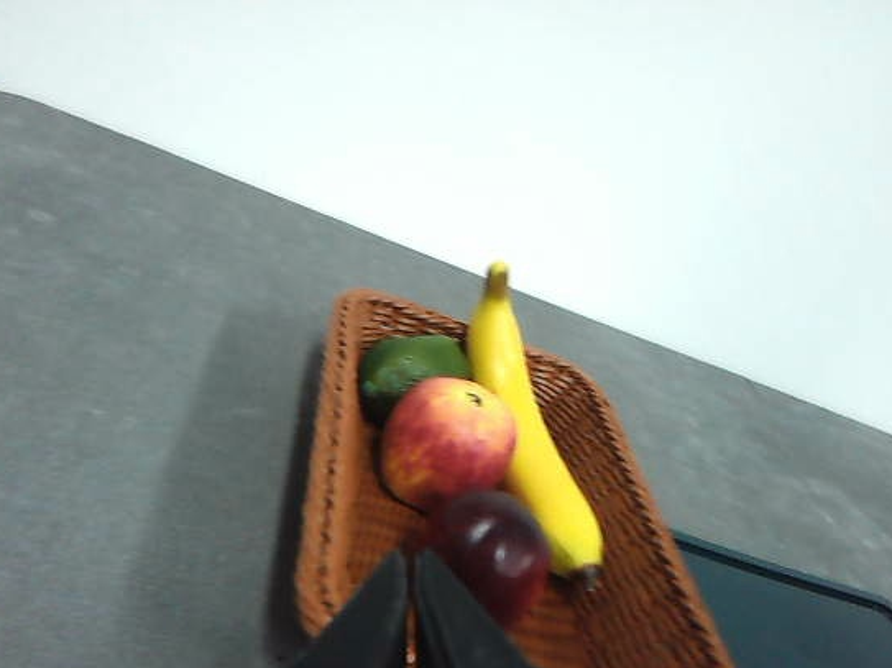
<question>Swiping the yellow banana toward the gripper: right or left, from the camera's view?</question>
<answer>left</answer>
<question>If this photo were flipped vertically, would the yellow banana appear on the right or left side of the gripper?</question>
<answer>right</answer>
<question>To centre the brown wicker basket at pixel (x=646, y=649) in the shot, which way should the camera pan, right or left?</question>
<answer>right</answer>
